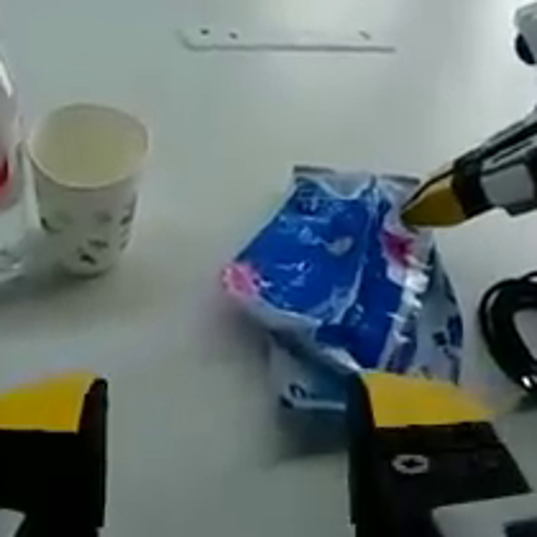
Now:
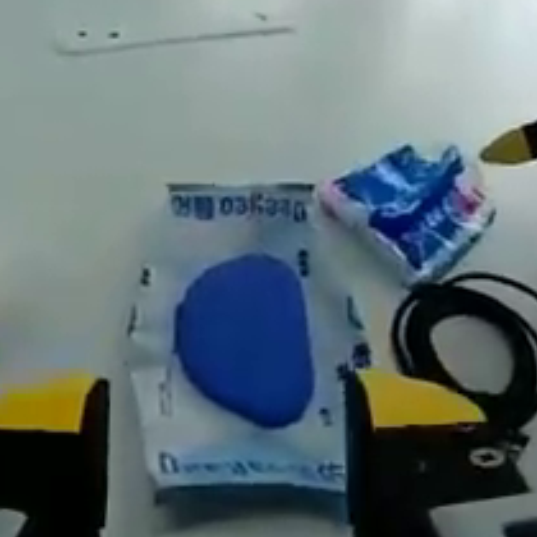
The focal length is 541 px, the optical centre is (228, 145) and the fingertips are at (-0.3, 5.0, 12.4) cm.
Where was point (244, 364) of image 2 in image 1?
[356, 321]
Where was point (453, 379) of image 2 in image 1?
[532, 357]
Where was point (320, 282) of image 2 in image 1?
[421, 262]
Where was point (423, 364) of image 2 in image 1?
[506, 341]
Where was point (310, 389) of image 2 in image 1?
[412, 350]
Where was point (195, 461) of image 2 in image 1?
[321, 392]
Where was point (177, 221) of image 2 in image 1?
[300, 198]
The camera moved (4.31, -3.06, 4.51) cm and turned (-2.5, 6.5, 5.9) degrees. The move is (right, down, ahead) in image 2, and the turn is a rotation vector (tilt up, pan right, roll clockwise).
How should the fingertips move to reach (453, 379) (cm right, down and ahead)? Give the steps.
In image 1: (532, 357)
Lens distortion: large, but it has little effect on this depth
Corrected for the turn = (532, 357) rotated by (2.5, -6.5, -5.9) degrees = (469, 292)
Disparity in y = 292 - 379 = -87 px
Pixels from centre = 292 - 145 = 147 px
Depth = (focal length * move down - pixels from centre * move ahead) / disparity = (541 * (-3.06) - 147 * 4.51) / (-87) = (-1655.46 - 662.97) / (-87) = -2318.43 / (-87) = 26.6 cm
Right of the camera ≈ 12.8 cm
Down from the camera ≈ 13.3 cm
From the fingertips = (right, down, depth) - fingertips = (12.8, 13.3, 26.6) - (-0.3, 5.0, 12.4) = (13.1, 8.3, 14.2) cm
Would closing now pinch that exact spot? no
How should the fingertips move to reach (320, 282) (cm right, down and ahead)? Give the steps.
In image 1: (421, 262)
Lens distortion: large, but it has little effect on this depth
Corrected for the turn = (421, 262) rotated by (2.5, -6.5, -5.9) degrees = (362, 218)
Disparity in y = 218 - 282 = -64 px
Pixels from centre = 218 - 145 = 73 px
Depth = (focal length * move down - pixels from centre * move ahead) / disparity = (541 * (-3.06) - 73 * 4.51) / (-64) = (-1655.46 - 329.23) / (-64) = -1984.69 / (-64) = 31.0 cm
Right of the camera ≈ 5.5 cm
Down from the camera ≈ 8.1 cm
From the fingertips = (right, down, depth) - fingertips = (5.5, 8.1, 31.0) - (-0.3, 5.0, 12.4) = (5.8, 3.1, 18.6) cm
Would closing now pinch that exact spot? no
